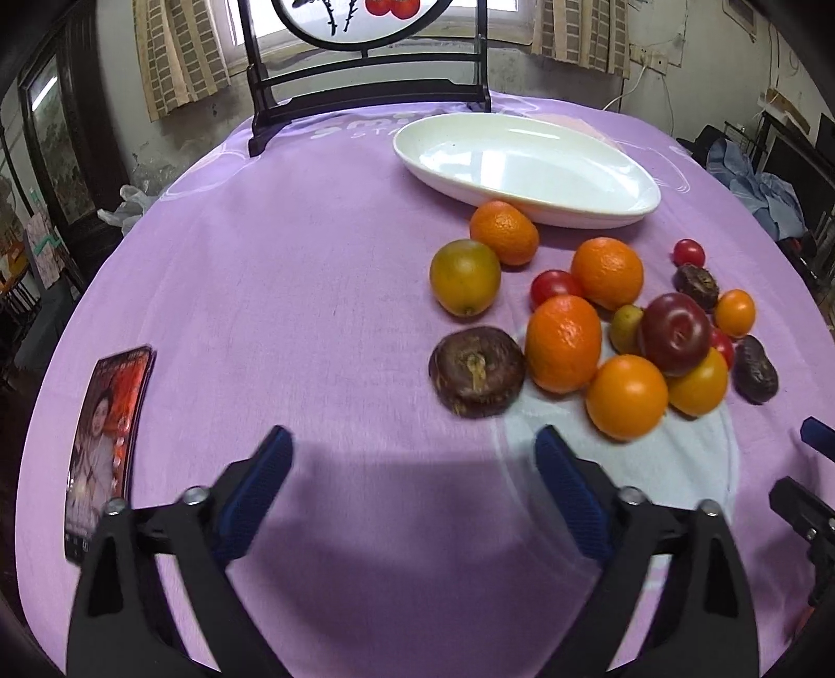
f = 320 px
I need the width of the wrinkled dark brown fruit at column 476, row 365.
4.0 cm wide.
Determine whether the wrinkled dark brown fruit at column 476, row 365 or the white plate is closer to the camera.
The wrinkled dark brown fruit, it seems.
